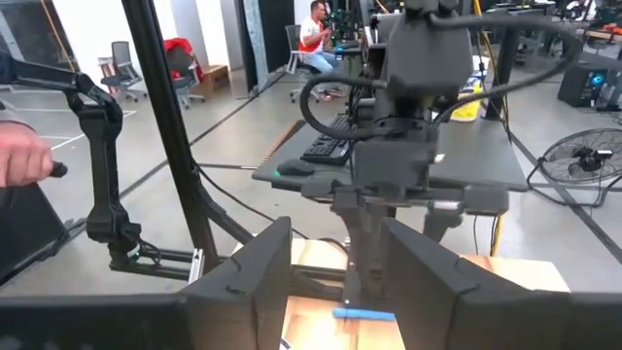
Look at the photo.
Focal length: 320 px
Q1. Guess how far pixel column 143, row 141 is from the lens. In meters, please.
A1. 3.70 meters

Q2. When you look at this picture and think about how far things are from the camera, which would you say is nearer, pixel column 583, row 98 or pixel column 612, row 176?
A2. pixel column 612, row 176

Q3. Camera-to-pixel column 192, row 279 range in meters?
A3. 0.66 meters

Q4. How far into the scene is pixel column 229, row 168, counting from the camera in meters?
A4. 3.06 meters

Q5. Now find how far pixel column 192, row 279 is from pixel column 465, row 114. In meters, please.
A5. 1.05 meters

